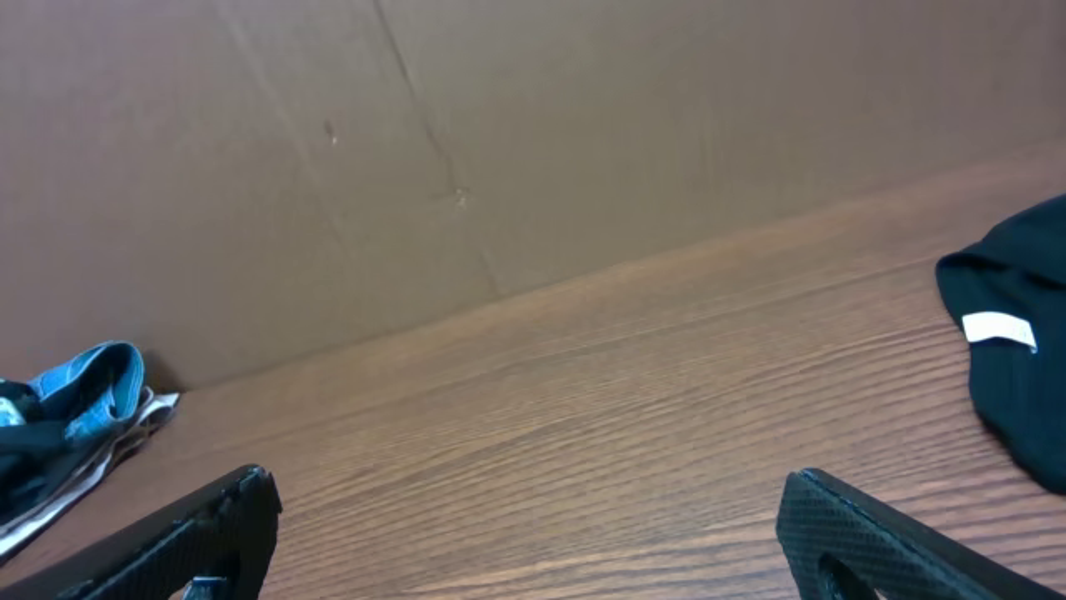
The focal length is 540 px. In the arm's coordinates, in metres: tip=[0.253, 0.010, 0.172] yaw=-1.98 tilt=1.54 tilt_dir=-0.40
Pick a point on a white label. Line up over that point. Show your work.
White label: pixel (986, 325)
Spot straight below the gripper: below the picture
Error right in the picture ≈ 0.240 m
Error up in the picture ≈ 0.224 m
Picture right, in the arm's axes = (cos(yaw), sin(yaw)) = (cos(-1.98), sin(-1.98)) = (-0.398, -0.917)
Picture up, in the arm's axes = (-sin(yaw), cos(yaw)) = (0.917, -0.398)
Move = error right × picture right + error up × picture up = 0.240 × (-0.398, -0.917) + 0.224 × (0.917, -0.398) = (0.110, -0.309) m
New position = tip + move = (0.253, 0.010) + (0.110, -0.309) = (0.363, -0.299) m
Length of the move = √(0.110² + (-0.309)²) = 0.328 m
Lined up before the move (within 0.02 m)? 0.328 ≥ 0.02, so no
